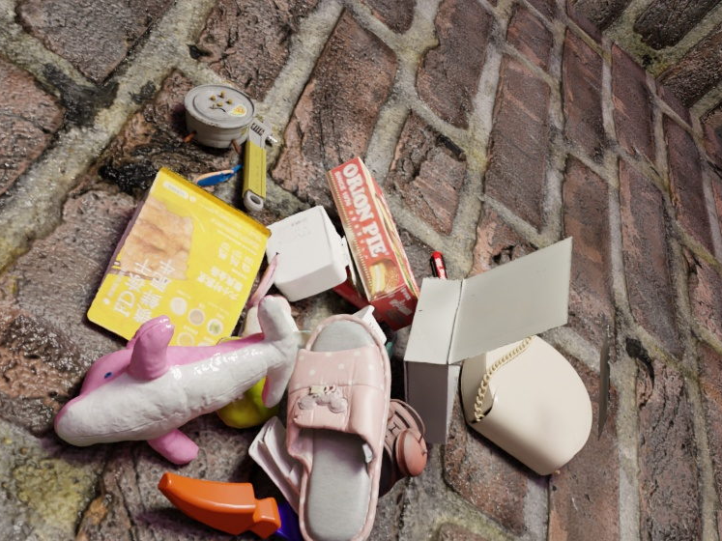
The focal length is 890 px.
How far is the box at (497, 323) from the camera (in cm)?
112.9
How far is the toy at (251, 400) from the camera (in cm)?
103.8
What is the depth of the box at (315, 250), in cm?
124.1
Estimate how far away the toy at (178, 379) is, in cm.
94.0
